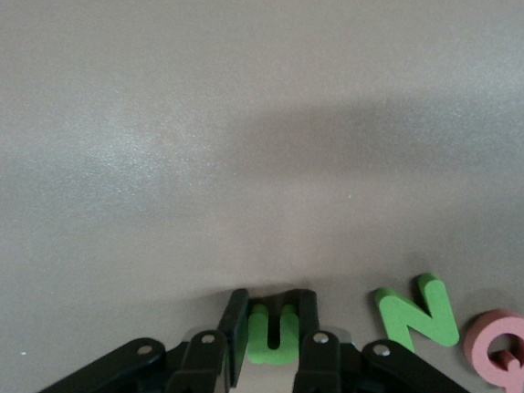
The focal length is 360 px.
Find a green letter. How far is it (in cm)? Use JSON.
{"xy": [403, 315], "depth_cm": 15.2}
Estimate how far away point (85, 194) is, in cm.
15.3
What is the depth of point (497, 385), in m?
0.16
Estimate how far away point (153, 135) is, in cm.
15.0
